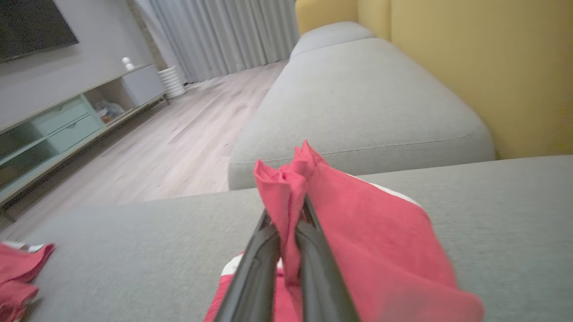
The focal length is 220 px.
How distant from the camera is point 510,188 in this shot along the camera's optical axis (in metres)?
0.23

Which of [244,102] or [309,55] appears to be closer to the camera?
[309,55]

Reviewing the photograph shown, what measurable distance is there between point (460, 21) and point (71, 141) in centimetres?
238.9

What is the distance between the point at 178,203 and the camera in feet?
1.20

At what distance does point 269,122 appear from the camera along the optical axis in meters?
0.56

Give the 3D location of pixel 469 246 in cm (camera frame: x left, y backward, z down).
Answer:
(-15.7, -18.5, 5.8)

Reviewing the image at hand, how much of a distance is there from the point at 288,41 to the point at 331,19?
103.8 centimetres

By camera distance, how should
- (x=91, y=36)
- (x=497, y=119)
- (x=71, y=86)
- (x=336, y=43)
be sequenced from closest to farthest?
(x=497, y=119) → (x=336, y=43) → (x=71, y=86) → (x=91, y=36)

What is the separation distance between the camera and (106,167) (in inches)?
63.43

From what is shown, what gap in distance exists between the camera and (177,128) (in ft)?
6.21

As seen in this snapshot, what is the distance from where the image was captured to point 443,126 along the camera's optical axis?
15.61 inches

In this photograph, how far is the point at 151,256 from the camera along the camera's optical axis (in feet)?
0.88

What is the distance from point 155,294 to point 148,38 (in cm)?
335.8

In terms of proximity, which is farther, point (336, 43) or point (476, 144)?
point (336, 43)

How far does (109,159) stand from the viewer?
1724mm

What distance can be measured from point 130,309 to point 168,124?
213.9cm

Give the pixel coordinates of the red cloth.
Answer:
(358,224)

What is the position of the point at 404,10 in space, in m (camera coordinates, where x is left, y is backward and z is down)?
(-0.500, -0.911, -0.716)
